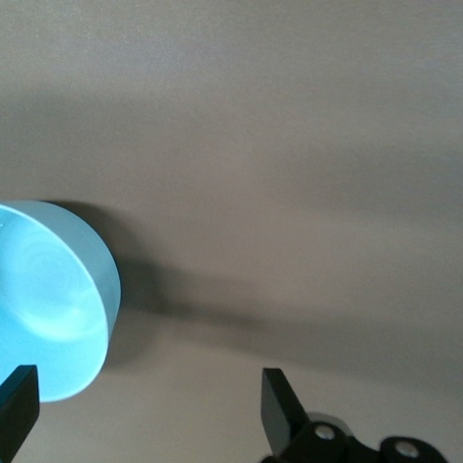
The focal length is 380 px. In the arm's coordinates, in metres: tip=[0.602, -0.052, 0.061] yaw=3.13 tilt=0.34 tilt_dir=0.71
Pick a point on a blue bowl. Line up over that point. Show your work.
Blue bowl: at (9, 295)
Where the gripper would land: (186, 304)
Gap right in the picture ≈ -0.120 m
Gap up in the picture ≈ -0.007 m (measured parallel to the ground, though from here the point appears above the landing spot)
Picture right, in the arm's axes = (cos(yaw), sin(yaw)) = (cos(3.13), sin(3.13)) = (-1.000, 0.012)
Picture up, in the arm's axes = (-sin(yaw), cos(yaw)) = (-0.012, -1.000)
Move = gap right × picture right + gap up × picture up = -0.120 × (-1.000, 0.012) + (-0.007) × (-0.012, -1.000) = (0.120, 0.006) m
New position = tip + move = (0.602, -0.052) + (0.120, 0.006) = (0.722, -0.046) m
Length of the move = √(0.120² + 0.006²) = 0.120 m
Lined up to begin with (within 0.02 m)? 0.120 ≥ 0.02, so no
